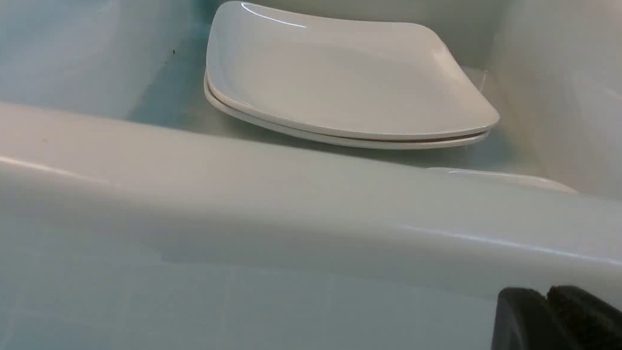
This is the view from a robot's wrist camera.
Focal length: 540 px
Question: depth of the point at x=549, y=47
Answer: 46.9 centimetres

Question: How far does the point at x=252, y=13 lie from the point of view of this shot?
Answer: 54.1 centimetres

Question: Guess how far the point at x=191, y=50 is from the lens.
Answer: 54.0 centimetres

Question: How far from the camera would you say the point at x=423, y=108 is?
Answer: 45.1 centimetres

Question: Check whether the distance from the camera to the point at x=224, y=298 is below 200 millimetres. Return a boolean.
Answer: True

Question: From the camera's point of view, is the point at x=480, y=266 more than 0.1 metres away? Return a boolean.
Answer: True

